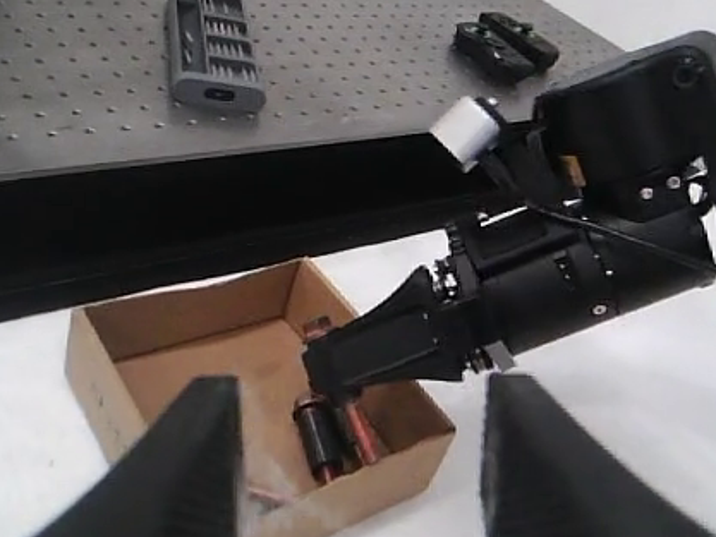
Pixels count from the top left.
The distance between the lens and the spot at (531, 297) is 37.1 cm.
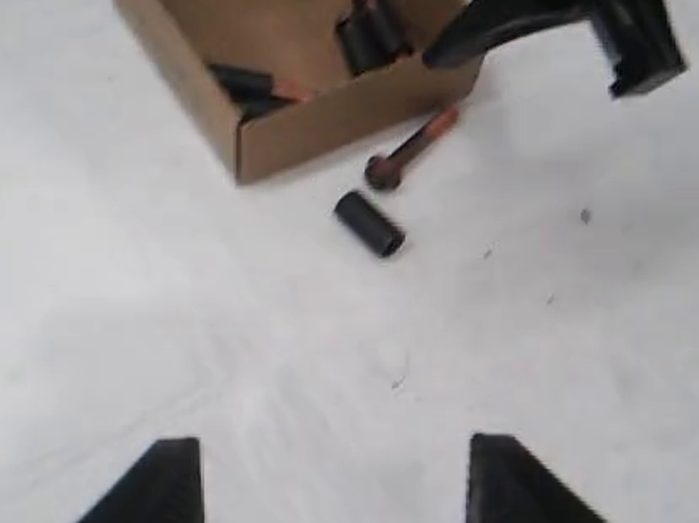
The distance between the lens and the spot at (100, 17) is 47.2 cm.
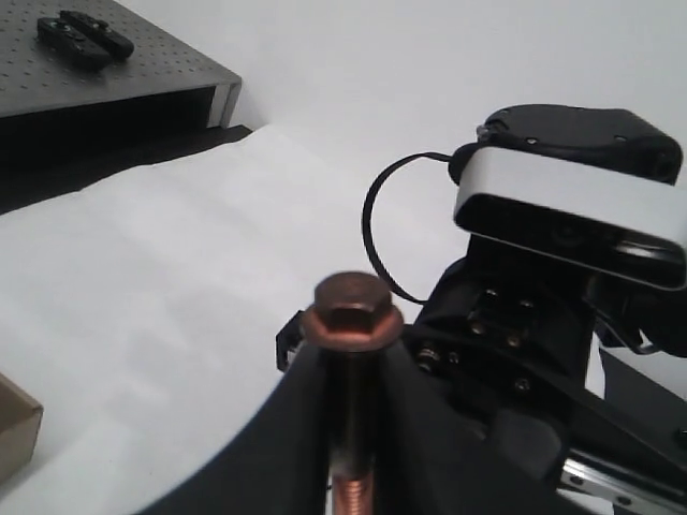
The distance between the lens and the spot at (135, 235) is 51.3 cm.
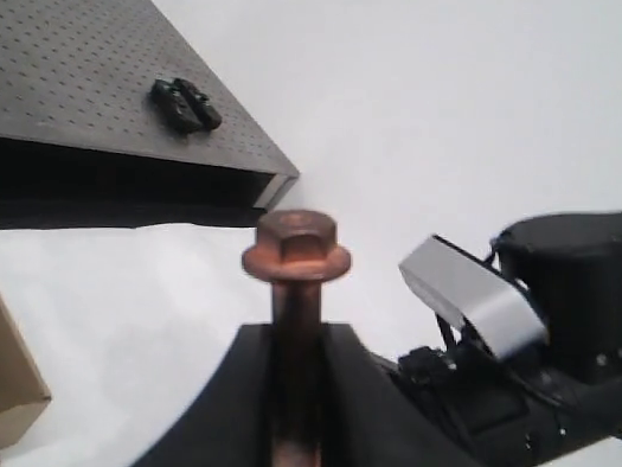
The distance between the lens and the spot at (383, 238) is 88.0 cm.
